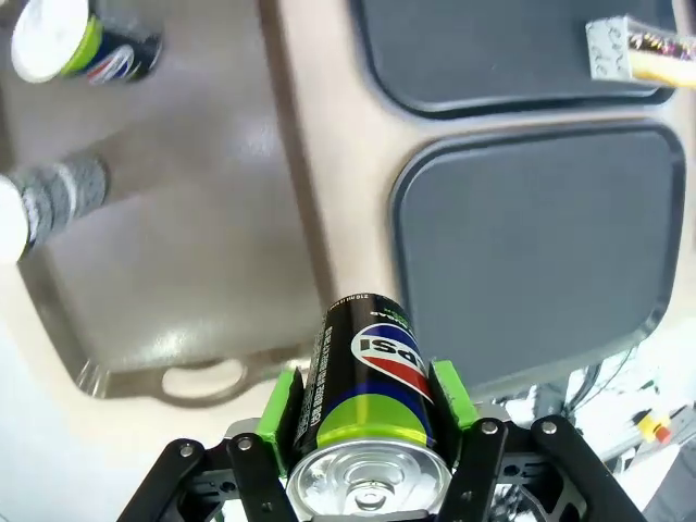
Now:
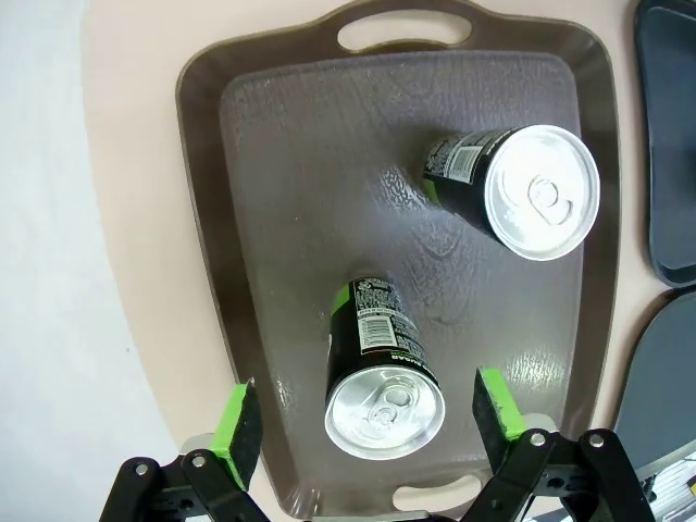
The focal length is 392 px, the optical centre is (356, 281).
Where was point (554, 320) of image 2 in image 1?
[256, 174]
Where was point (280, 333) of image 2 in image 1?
hidden
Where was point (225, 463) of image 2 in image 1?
on the gripper
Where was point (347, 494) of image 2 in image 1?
[125, 373]
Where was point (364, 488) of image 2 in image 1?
[139, 368]
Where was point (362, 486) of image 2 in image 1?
[136, 366]
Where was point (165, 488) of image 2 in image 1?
on the gripper
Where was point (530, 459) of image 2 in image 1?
on the gripper
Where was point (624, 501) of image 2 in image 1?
on the gripper
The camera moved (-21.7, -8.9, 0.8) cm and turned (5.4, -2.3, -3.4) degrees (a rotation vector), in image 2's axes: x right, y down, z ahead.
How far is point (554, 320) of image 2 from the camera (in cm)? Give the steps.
Same point in image 1: (256, 174)
Lens distortion: too large to triangulate
Depth by eye ≈ 28.4 cm
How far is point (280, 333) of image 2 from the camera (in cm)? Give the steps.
Same point in image 1: hidden, so can't triangulate
Depth by eye ≈ 27.6 cm
